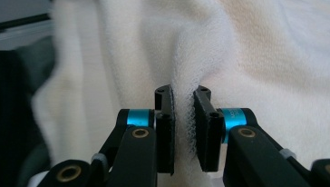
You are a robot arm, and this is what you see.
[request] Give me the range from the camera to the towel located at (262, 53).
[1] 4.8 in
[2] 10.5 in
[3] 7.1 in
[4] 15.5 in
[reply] 3
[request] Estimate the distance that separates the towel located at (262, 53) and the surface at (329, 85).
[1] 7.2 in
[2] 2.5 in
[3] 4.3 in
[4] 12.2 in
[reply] 2
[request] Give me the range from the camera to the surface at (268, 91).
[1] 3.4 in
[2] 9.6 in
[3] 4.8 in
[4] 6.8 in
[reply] 4
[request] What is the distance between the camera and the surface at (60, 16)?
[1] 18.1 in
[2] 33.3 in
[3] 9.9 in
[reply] 3
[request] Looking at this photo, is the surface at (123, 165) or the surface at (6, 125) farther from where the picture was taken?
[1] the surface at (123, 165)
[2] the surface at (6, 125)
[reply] 2
